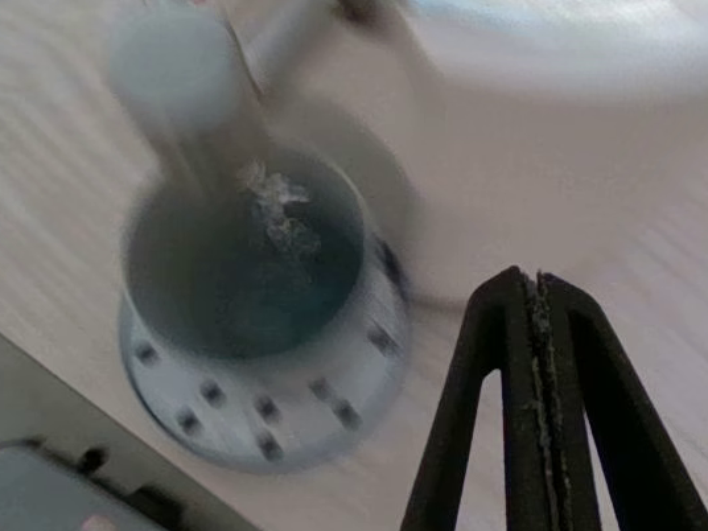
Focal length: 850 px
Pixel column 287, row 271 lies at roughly 0.256m from the camera.
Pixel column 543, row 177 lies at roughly 0.431m from the camera.
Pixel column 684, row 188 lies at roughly 0.427m from the camera.
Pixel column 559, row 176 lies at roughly 0.431m from the camera.
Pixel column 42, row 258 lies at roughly 0.426m from the camera.
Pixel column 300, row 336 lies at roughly 0.253m from the camera.
